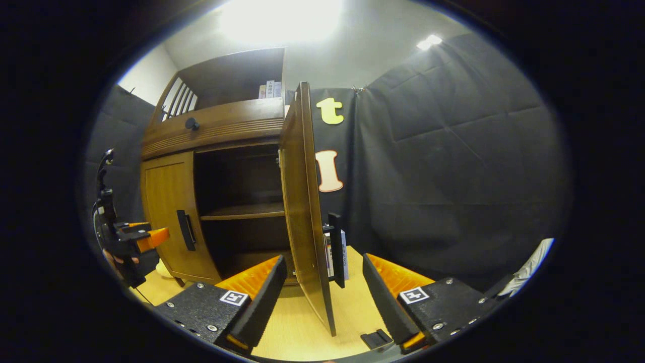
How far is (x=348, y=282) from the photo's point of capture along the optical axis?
0.528 meters

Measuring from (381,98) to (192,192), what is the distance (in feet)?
3.829

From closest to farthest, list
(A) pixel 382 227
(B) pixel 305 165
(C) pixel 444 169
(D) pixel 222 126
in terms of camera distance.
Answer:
1. (B) pixel 305 165
2. (D) pixel 222 126
3. (C) pixel 444 169
4. (A) pixel 382 227

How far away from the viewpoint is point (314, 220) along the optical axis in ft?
0.518

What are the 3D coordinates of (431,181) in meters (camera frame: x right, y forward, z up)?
(0.492, 0.624, 0.019)

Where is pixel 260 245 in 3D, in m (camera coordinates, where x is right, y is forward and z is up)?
(-0.330, 0.754, -0.360)

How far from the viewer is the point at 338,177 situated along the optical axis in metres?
1.151

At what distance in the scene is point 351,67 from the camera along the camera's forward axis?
1193 mm

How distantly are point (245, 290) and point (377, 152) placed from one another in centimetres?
101.4

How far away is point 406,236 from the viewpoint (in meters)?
0.726

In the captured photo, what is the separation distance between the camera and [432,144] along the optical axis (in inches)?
23.74

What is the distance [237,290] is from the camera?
0.075 m

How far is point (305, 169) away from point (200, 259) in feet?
1.665

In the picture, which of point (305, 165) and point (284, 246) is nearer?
point (305, 165)

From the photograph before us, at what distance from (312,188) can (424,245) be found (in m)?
0.755

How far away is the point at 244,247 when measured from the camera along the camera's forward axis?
2.396 ft

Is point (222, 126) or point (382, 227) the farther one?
point (382, 227)
